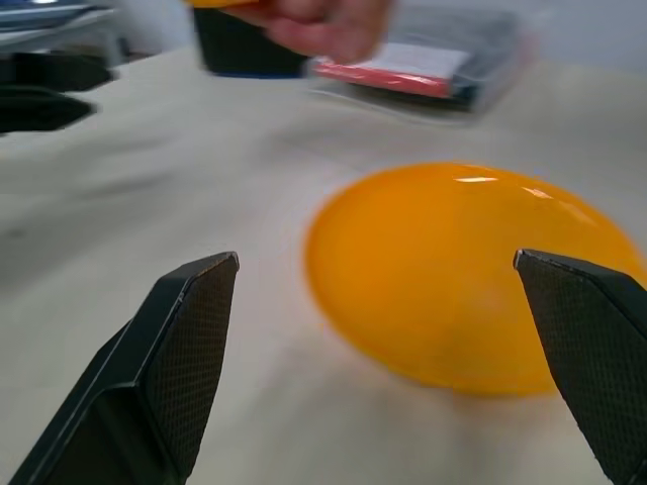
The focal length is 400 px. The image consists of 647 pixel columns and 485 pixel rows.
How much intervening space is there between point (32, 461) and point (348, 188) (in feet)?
0.942

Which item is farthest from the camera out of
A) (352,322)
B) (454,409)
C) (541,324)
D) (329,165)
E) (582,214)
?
(329,165)

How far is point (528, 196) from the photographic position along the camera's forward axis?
0.964ft

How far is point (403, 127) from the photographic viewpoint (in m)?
0.443

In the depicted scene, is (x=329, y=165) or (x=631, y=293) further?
(x=329, y=165)

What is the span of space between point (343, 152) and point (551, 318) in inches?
13.46

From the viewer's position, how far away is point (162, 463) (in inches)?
2.49

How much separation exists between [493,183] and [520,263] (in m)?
0.231

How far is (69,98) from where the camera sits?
12.10 inches

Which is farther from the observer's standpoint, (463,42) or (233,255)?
(463,42)

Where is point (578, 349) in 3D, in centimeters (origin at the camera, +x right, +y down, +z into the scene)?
(5.1, 2.1, 7.6)

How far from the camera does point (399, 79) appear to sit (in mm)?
411

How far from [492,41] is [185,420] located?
19.57 inches

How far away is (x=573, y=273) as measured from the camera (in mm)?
79

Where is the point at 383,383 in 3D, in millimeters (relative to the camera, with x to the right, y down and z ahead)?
(33, 71, 198)

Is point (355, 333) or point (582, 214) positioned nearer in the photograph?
point (355, 333)

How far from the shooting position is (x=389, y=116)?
46.6 centimetres

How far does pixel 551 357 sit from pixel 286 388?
13.9cm

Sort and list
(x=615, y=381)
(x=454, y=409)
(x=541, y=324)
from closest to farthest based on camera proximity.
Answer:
1. (x=615, y=381)
2. (x=541, y=324)
3. (x=454, y=409)

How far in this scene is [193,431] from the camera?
0.071 m

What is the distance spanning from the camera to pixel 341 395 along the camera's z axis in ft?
0.640

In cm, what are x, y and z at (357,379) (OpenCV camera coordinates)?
(2.0, 6.9, 20.1)
